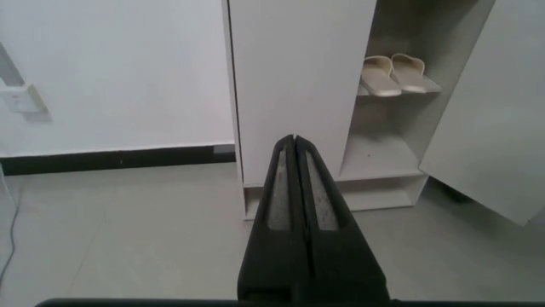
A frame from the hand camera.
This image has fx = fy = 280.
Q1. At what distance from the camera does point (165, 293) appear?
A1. 608 millimeters

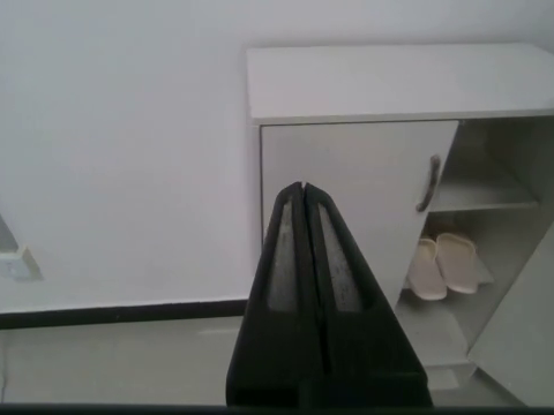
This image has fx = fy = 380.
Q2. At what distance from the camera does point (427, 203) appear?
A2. 494 millimeters

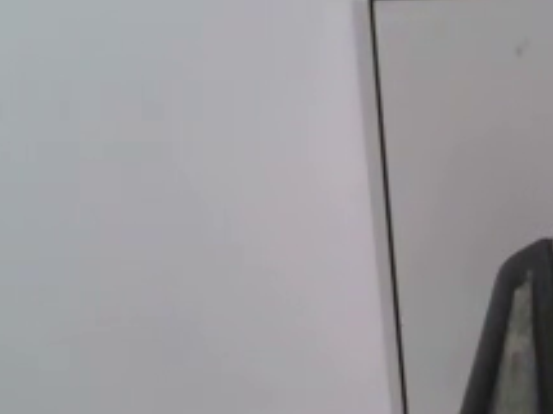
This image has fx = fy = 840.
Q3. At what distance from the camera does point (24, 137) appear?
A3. 814 millimeters

